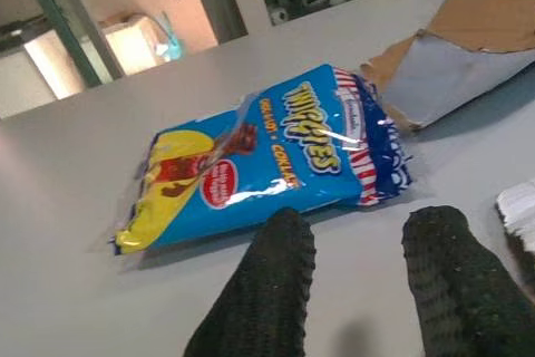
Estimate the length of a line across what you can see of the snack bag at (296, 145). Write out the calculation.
True span ≈ 13.6 cm
Opposite edges: (143, 175), (394, 126)
Apparent span = sqrt((394 - 143)^2 + (175 - 126)^2) = 256 px
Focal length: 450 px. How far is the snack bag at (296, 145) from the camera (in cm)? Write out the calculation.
Distance from the camera = focal length * true span / apparent span = 450 * 13.6 / 256 = 23.9 cm
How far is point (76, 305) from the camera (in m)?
0.218
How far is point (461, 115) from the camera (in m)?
0.259
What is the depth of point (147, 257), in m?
0.234
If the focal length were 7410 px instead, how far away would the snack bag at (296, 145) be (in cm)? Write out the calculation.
Distance from the camera = focal length * true span / apparent span = 7410 * 13.6 / 256 = 393.7 cm
